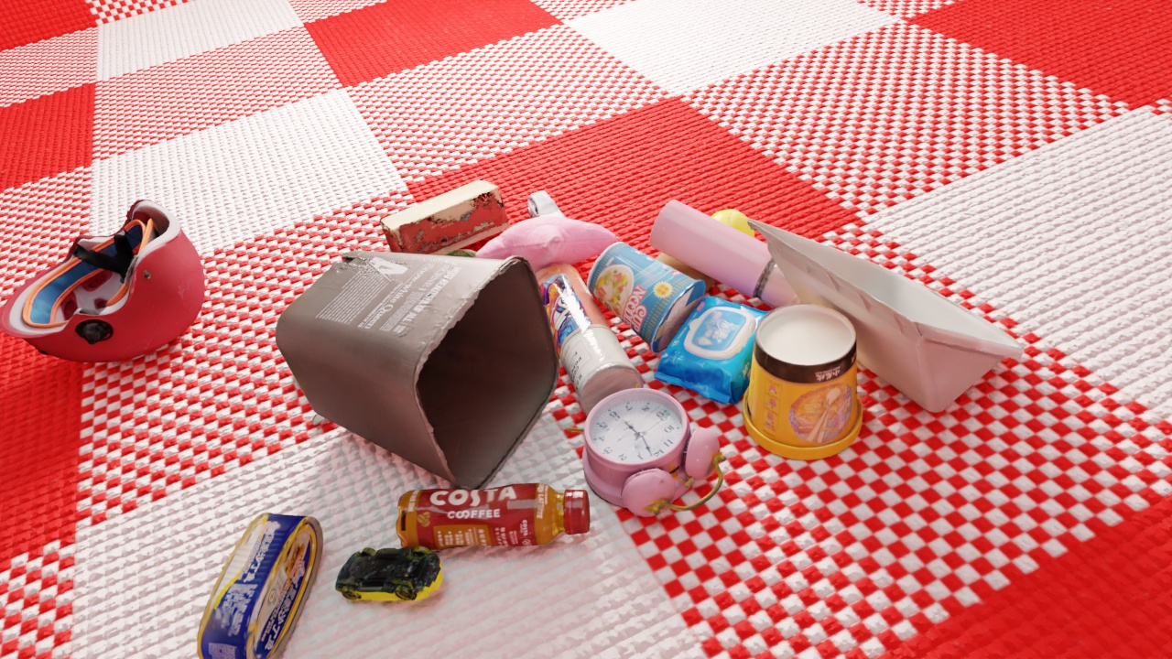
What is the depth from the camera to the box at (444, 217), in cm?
117.9
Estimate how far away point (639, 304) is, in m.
0.908
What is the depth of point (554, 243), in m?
1.039
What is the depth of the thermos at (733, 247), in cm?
100.7
